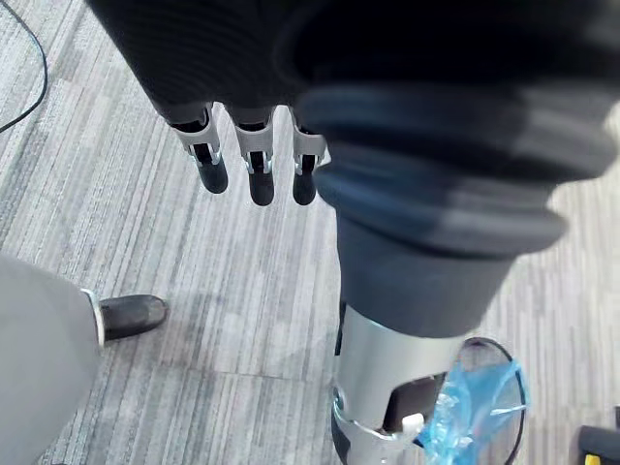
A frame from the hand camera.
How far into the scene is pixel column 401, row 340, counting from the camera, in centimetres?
Approximately 6.8 centimetres.
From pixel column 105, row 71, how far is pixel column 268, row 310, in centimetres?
It comes to 52.2 centimetres.
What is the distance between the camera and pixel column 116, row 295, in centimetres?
Estimated at 47.0 centimetres.
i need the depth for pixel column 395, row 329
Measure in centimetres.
About 6.7 centimetres from the camera.
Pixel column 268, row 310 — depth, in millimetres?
Around 558 millimetres.
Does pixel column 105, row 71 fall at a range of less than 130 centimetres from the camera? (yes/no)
Yes.
